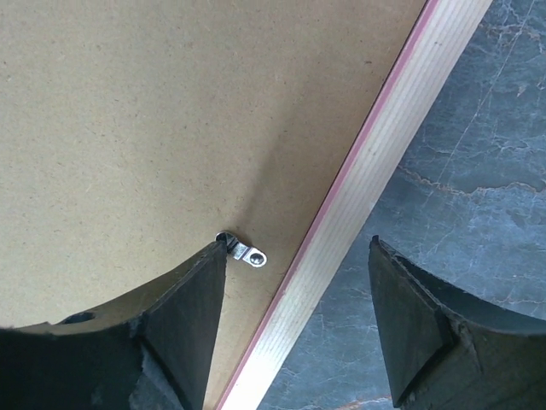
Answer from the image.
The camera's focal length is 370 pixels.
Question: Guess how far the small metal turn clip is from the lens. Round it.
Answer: 16 centimeters.

